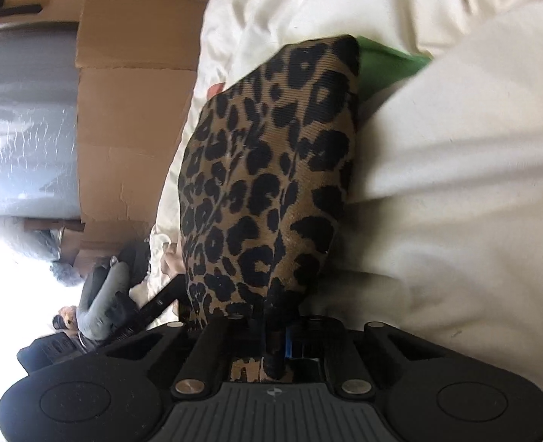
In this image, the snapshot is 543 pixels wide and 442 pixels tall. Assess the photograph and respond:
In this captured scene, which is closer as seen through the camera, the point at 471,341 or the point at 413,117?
the point at 471,341

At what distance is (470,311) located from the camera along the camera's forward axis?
0.073m

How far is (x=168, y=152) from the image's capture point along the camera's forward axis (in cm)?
54.3

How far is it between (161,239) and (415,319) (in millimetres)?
436

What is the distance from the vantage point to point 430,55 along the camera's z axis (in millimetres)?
91

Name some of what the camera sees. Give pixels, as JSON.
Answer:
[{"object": "garment", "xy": [271, 177]}]

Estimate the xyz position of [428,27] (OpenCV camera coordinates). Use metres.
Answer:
(0.066, -0.084, 0.086)

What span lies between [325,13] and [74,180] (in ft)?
2.230

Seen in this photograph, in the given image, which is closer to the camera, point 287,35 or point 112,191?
point 287,35

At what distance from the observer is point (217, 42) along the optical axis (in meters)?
0.255

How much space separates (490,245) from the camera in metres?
0.068

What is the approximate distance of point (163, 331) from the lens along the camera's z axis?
81mm

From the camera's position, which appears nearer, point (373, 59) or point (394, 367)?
point (394, 367)

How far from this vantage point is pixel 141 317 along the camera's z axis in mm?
222

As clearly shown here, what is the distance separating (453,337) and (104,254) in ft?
3.148

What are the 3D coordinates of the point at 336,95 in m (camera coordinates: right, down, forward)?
(0.024, -0.047, 0.096)

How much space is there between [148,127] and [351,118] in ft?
1.530

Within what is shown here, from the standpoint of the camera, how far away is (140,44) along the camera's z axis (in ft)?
0.995
